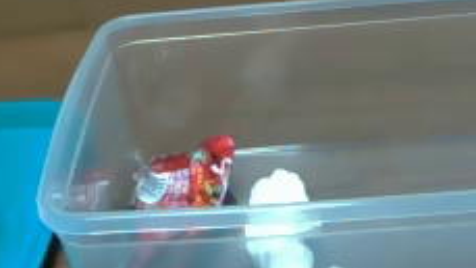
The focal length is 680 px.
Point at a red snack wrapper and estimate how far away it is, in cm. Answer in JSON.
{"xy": [183, 181], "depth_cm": 38.8}
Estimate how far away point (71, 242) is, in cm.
25.6
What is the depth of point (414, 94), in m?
0.427
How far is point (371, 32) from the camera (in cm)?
40.9
